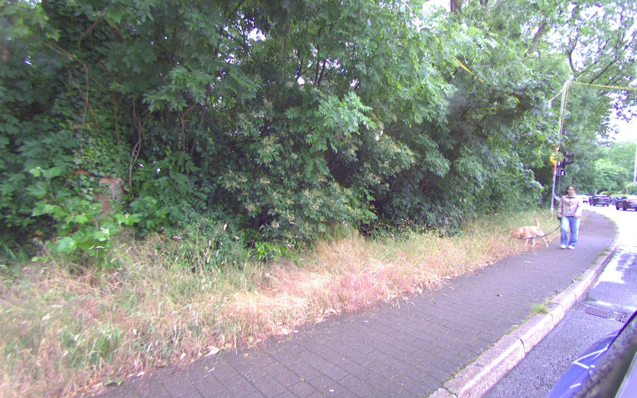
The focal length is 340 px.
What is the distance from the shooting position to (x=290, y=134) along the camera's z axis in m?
4.89

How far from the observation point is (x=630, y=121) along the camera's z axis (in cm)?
2439

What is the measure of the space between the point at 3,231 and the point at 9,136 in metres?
1.00

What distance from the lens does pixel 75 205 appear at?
346 centimetres

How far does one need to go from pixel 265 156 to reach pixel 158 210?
146 cm

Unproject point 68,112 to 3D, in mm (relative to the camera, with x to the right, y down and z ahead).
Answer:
(-2750, -919, 3688)

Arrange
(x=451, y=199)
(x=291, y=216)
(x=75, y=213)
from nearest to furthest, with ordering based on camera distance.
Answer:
(x=75, y=213), (x=291, y=216), (x=451, y=199)

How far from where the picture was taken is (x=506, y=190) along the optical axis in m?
12.0

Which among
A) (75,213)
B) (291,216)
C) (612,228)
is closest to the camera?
(75,213)

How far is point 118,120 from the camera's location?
4.07m

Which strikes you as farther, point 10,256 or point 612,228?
point 612,228

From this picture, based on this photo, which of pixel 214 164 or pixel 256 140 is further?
pixel 214 164

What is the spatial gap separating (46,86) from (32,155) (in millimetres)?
939

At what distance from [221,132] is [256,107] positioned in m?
0.60

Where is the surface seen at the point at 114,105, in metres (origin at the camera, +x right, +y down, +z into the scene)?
(-2.41, -1.06, 3.97)

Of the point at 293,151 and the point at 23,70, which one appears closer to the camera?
the point at 23,70

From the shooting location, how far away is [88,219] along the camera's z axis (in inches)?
130

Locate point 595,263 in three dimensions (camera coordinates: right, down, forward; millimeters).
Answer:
(5596, 1255, 7126)

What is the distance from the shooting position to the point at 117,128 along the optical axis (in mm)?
3962

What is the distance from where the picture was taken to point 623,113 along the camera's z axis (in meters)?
24.4

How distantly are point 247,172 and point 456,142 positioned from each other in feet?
16.7

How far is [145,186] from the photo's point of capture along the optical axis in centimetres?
421

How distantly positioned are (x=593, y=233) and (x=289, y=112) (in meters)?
12.7
